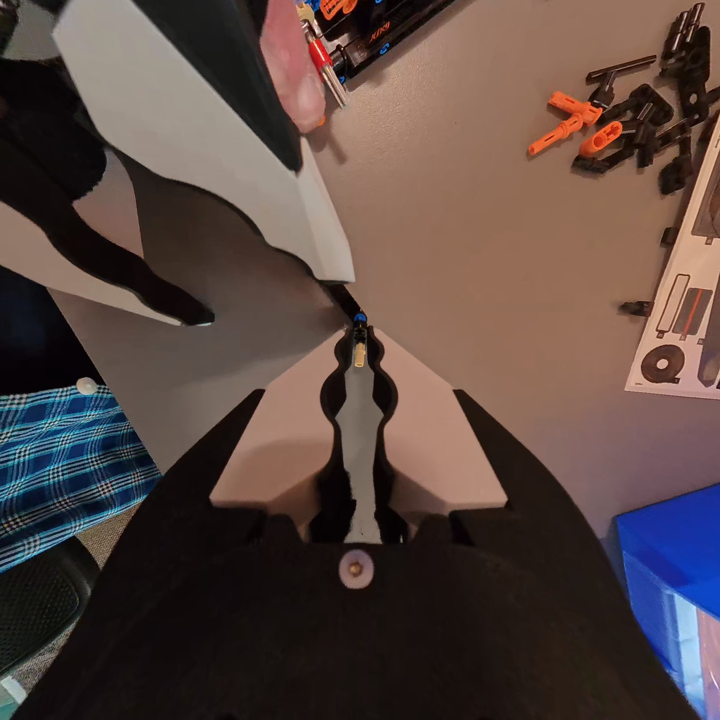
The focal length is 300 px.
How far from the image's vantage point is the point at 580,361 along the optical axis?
0.178 m

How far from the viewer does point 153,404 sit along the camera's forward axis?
0.553 feet

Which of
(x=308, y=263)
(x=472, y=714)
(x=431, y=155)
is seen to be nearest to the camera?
(x=472, y=714)

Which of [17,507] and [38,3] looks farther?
[17,507]

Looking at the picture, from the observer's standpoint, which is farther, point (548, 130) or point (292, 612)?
point (548, 130)

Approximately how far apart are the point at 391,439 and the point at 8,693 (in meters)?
2.337

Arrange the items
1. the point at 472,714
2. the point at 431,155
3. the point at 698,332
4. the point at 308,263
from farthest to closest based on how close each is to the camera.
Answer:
the point at 698,332, the point at 431,155, the point at 308,263, the point at 472,714

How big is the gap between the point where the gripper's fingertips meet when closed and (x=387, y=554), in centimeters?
11.2

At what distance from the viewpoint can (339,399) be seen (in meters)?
0.108

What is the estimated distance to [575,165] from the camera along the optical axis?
15.4 cm

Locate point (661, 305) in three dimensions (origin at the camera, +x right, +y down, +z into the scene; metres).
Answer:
(0.170, -0.031, 0.170)

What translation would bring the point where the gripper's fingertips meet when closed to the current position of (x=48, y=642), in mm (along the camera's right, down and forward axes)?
(-191, 188, 32)

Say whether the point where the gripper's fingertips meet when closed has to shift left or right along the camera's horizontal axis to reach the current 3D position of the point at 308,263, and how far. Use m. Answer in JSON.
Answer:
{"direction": "left", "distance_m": 0.018}

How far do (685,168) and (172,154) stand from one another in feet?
0.759

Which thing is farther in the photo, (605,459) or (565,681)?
(605,459)

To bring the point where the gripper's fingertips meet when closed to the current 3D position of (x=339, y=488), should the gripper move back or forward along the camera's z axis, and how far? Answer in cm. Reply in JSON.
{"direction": "forward", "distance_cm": 3.4}

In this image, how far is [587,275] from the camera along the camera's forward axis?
0.167 meters

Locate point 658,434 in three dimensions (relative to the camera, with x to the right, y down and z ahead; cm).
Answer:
(18.8, 4.7, 19.0)

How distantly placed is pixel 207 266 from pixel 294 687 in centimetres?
16.3

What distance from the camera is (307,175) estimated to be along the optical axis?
0.078 metres

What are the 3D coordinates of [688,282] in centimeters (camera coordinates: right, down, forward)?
(18.1, -4.3, 16.7)

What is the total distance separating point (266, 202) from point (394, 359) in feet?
0.205

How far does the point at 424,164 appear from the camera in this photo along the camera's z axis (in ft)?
0.494

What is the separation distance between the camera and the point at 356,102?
0.470 feet

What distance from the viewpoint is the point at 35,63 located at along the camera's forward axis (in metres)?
0.074

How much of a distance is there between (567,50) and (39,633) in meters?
0.427

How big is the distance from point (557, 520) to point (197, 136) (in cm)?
10.8
